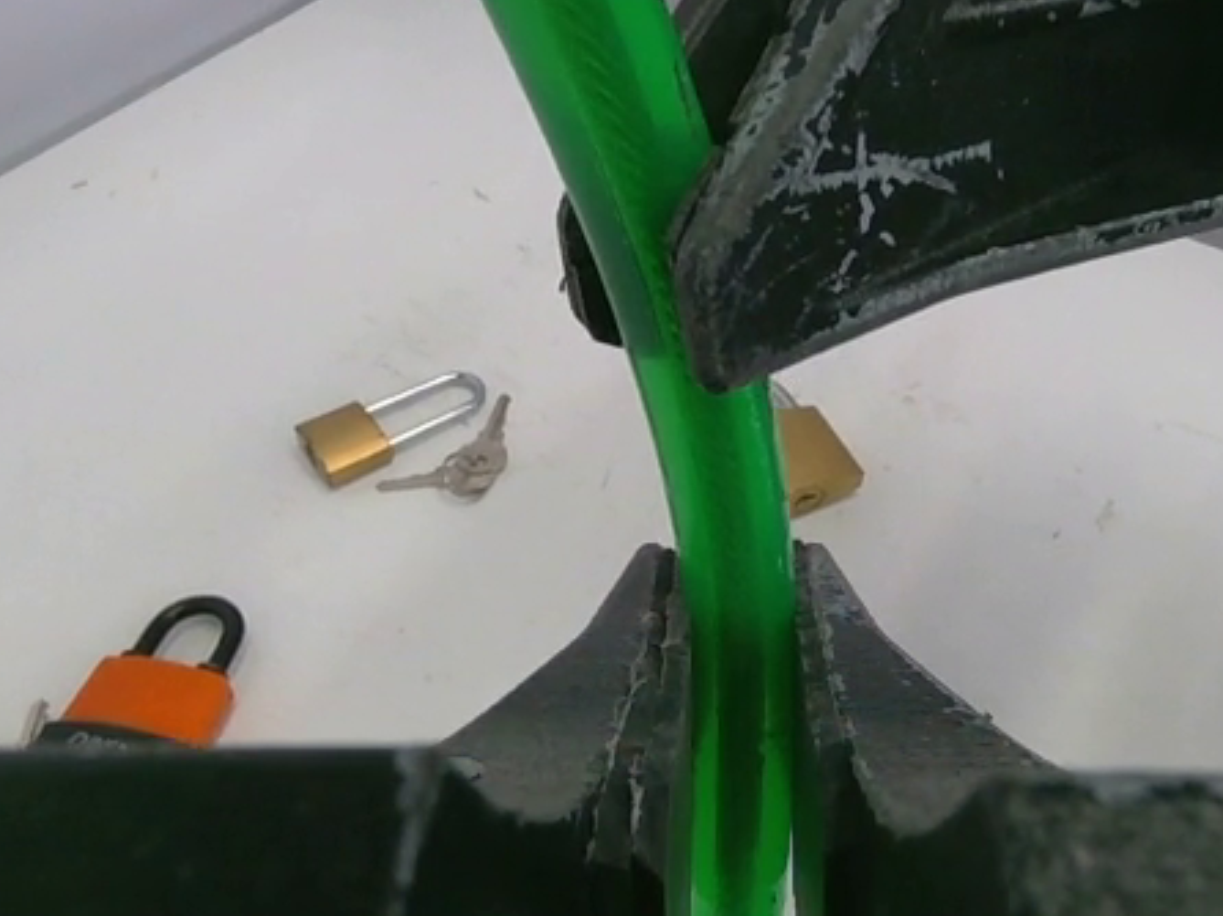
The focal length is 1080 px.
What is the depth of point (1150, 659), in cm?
38.2
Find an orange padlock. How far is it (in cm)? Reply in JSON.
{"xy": [138, 697], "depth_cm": 32.4}
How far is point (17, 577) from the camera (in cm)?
37.3
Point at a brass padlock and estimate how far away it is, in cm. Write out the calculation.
Location: (346, 442)
Endpoints: (312, 458), (483, 384)
Size in the image = √((483 - 312)² + (458 - 384)²) = 186 px
Physical size ≈ 7.4 cm
Distance = focal length × physical size / size in the image = 1080 × 7.4 / 186 = 43.0 cm
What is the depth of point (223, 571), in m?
0.380
